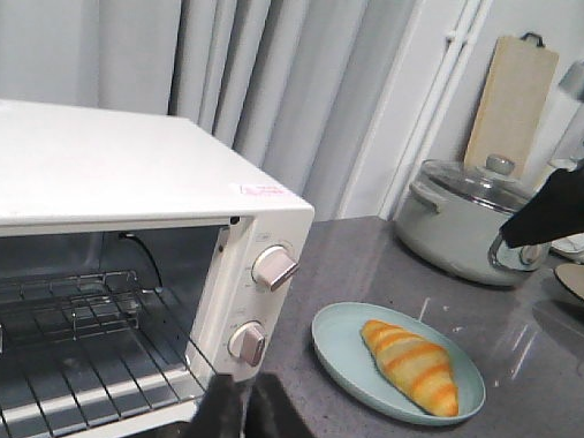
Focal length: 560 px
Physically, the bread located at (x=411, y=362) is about 5 inches in length.
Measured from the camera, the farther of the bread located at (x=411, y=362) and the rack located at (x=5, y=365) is the bread.
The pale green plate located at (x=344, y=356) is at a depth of 24 inches.
